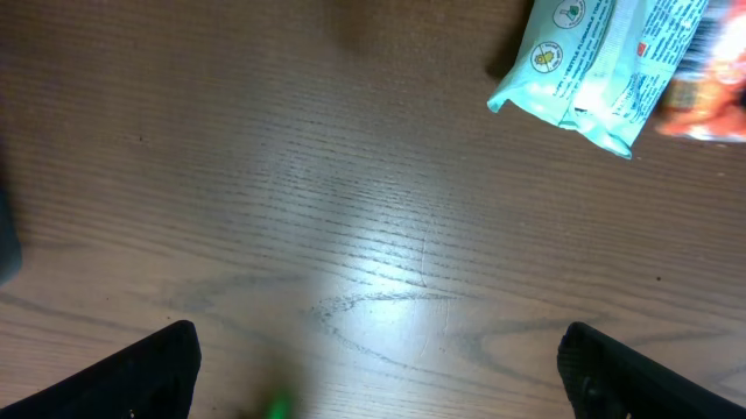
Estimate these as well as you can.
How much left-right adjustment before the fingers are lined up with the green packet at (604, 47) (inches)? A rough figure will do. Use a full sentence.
The side offset from the fingertips to the green packet at (604, 47) works out to 4 in right.
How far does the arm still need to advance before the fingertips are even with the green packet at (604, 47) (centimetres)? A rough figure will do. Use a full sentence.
To be level with the green packet at (604, 47), the gripper must still advance 11 cm.
